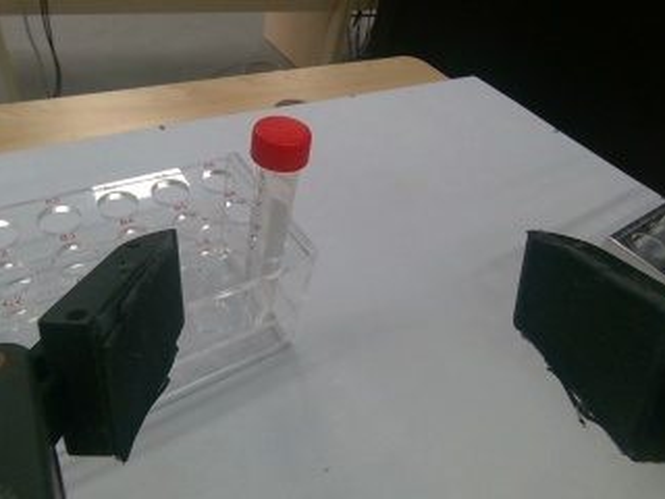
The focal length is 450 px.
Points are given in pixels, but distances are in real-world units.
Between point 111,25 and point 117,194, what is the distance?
88.74 inches

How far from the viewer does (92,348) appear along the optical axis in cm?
6.2

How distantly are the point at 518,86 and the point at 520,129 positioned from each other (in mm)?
683

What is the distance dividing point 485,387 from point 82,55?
2.053 m

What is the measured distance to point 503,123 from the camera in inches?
19.42

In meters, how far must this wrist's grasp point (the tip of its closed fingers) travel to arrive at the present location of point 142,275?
0.050

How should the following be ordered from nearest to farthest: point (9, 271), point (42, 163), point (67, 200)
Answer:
point (9, 271) < point (67, 200) < point (42, 163)

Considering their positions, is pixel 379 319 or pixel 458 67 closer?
pixel 379 319

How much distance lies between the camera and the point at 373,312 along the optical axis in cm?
27.5

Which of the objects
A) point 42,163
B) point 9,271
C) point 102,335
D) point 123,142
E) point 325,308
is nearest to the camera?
point 102,335

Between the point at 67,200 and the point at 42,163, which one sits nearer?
the point at 67,200

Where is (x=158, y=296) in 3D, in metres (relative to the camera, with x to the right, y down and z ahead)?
(-0.032, 0.009, 0.081)

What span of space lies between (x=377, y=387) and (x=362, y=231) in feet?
0.394

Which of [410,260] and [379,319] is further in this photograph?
[410,260]

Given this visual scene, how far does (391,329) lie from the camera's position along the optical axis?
269 mm

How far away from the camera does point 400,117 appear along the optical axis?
0.455 metres

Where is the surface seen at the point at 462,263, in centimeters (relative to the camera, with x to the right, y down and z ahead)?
(9.1, 0.9, 32.4)

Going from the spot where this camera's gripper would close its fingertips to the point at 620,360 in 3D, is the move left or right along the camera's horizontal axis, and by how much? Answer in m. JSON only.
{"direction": "right", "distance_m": 0.038}

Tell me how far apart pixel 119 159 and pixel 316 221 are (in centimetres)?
15.1

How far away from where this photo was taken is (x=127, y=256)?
0.268ft

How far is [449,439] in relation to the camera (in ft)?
0.753

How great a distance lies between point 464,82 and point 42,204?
499 mm

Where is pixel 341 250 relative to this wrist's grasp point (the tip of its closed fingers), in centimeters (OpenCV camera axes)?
(0.3, -0.1, 19.4)

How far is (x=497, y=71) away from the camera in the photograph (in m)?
1.121

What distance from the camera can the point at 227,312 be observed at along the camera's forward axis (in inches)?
7.91

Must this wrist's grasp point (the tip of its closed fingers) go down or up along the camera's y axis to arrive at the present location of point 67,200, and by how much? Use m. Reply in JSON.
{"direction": "up", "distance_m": 0.023}

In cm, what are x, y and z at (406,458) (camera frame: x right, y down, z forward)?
(3.5, 10.0, 21.7)
